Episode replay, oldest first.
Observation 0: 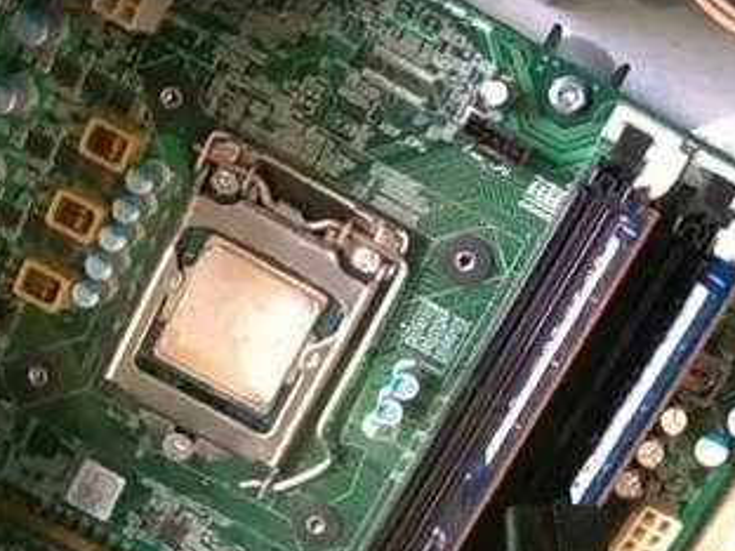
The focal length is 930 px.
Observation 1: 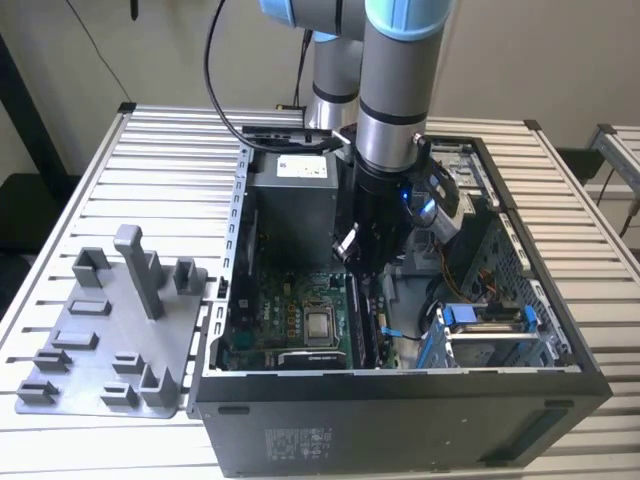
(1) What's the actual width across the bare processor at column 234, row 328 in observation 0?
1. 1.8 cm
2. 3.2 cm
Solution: 2.
